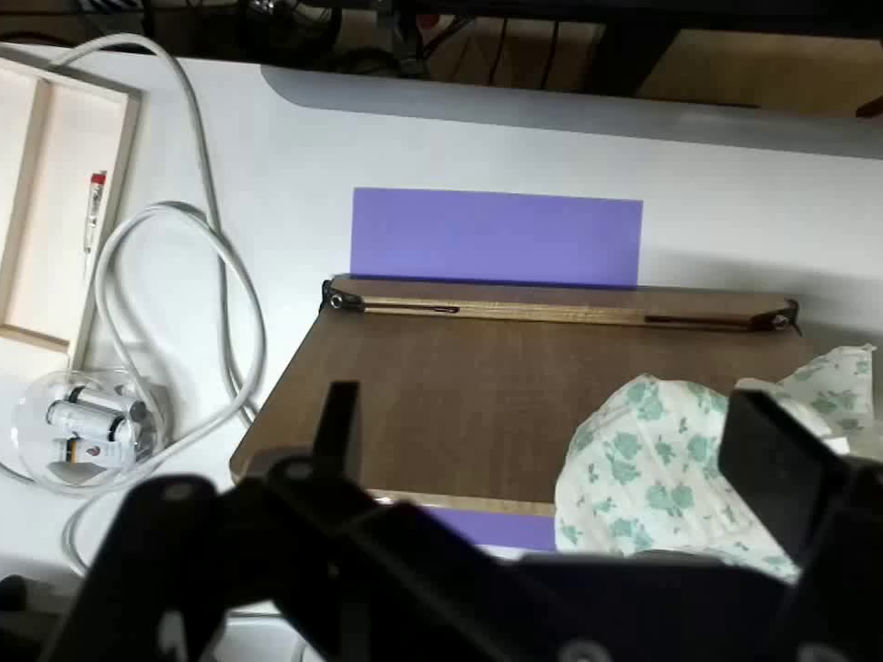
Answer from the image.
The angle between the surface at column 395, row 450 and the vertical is 21 degrees.
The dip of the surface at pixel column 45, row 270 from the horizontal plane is 0 degrees.
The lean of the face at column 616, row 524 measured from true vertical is 70 degrees.
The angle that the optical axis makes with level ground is 82 degrees.
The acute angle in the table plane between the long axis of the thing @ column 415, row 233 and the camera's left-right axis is 2 degrees.
